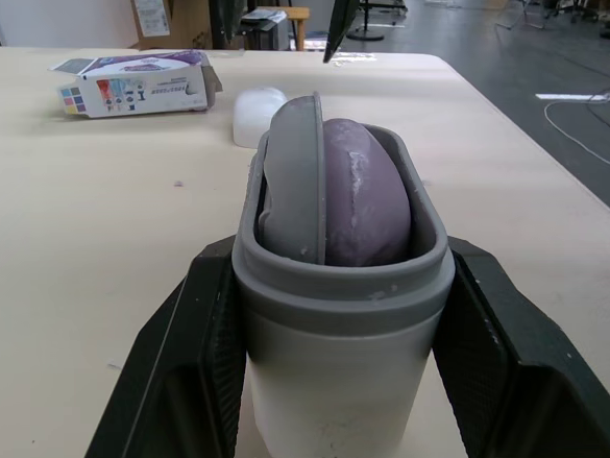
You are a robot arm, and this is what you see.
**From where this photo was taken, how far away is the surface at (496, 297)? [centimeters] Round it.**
around 7 centimeters

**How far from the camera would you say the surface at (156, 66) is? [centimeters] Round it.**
around 31 centimeters

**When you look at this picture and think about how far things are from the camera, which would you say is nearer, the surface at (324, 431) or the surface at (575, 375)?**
the surface at (575, 375)

